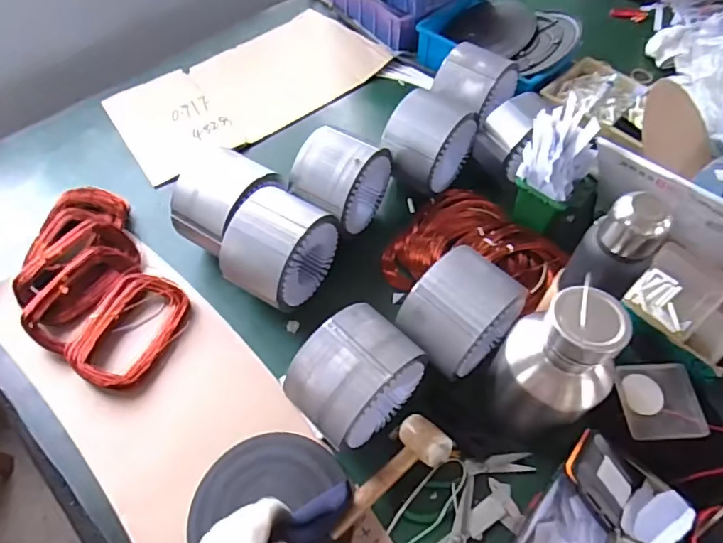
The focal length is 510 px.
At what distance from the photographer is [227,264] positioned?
711 millimetres

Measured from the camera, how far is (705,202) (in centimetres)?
63.1

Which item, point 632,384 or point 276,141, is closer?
point 632,384

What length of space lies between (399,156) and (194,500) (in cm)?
58.4

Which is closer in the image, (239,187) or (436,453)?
(436,453)

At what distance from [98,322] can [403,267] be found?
469mm

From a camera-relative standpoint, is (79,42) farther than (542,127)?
Yes

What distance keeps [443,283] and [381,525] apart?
30.4 cm

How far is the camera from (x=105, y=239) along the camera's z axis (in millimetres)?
826

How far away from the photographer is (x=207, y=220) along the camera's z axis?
717mm

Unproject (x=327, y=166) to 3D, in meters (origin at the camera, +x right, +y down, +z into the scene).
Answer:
(-0.052, -0.159, 0.767)

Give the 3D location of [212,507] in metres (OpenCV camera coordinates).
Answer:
(-0.180, 0.285, 0.614)

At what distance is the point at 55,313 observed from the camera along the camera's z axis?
75.2 centimetres

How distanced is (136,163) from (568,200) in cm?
76.5

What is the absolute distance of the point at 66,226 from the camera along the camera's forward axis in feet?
2.67

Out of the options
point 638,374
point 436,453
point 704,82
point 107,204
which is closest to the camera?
point 436,453

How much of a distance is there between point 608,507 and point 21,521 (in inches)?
56.32

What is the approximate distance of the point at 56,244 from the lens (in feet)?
2.60

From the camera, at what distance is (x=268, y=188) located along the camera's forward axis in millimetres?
736

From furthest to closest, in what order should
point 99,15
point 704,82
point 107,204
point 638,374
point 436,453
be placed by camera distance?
point 99,15, point 704,82, point 107,204, point 638,374, point 436,453

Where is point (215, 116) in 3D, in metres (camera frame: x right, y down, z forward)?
(-0.294, -0.312, 1.021)

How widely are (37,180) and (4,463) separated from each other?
33.38 inches

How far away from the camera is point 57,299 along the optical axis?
75.5 centimetres
